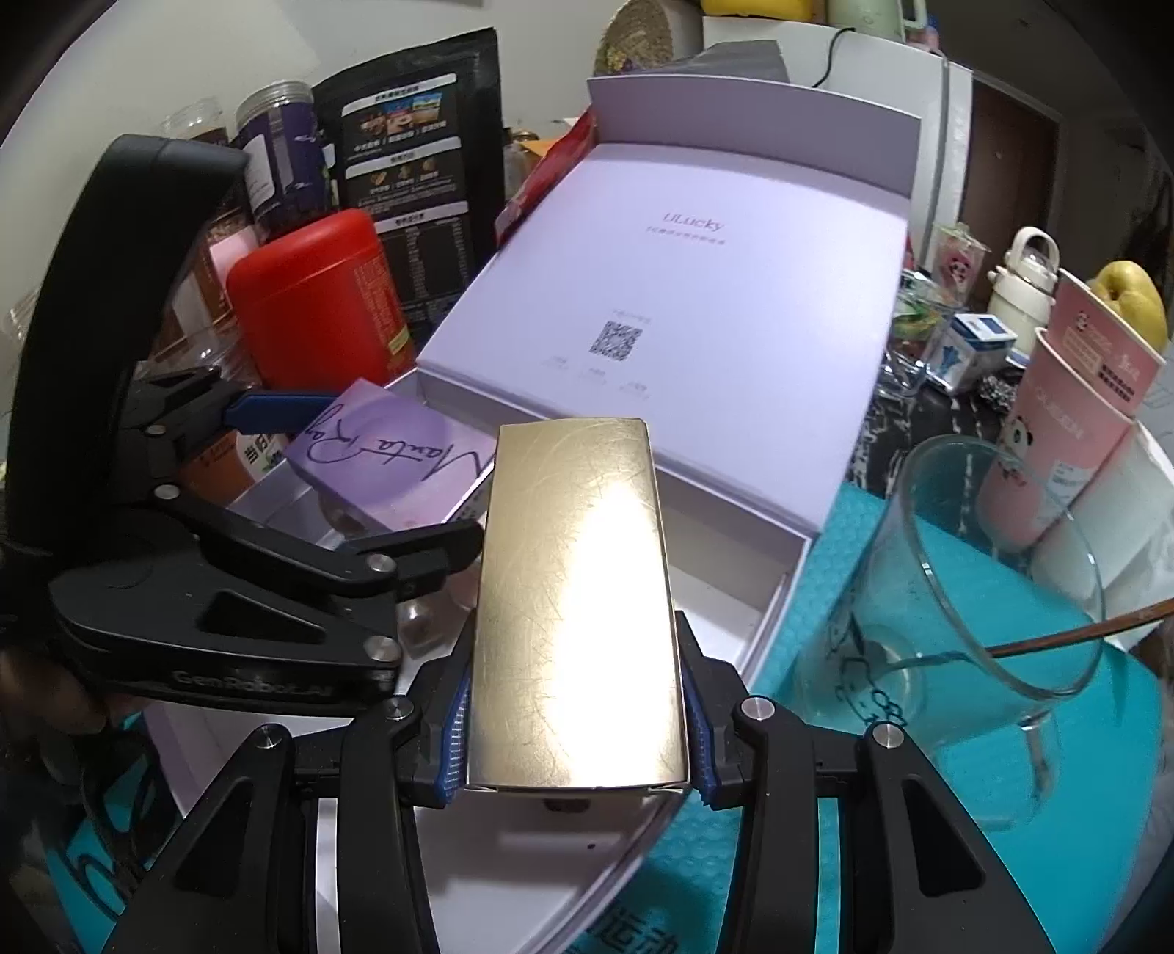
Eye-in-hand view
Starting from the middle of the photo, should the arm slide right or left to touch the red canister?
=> left
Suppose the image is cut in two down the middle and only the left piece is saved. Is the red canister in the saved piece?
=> yes
